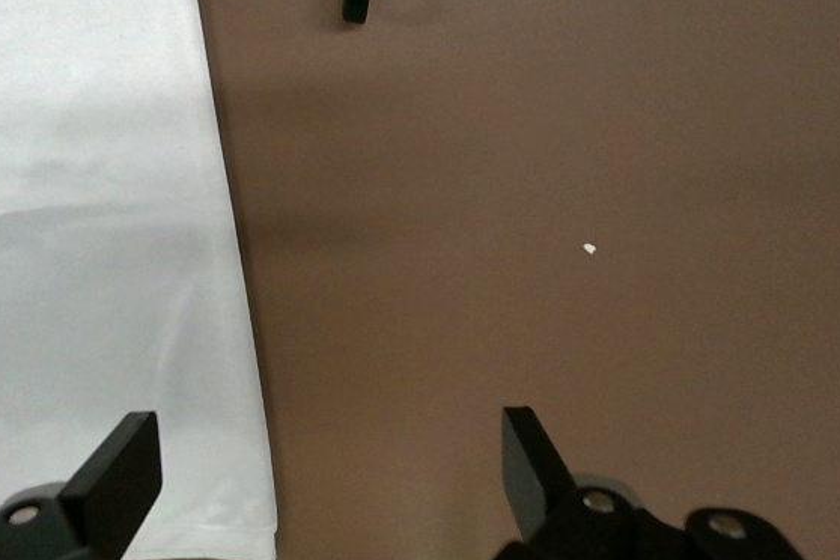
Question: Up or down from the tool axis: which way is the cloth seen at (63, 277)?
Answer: Down.

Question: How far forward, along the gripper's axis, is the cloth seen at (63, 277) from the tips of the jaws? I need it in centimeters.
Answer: 34.1 cm.

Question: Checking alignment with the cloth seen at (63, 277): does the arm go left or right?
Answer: Left.

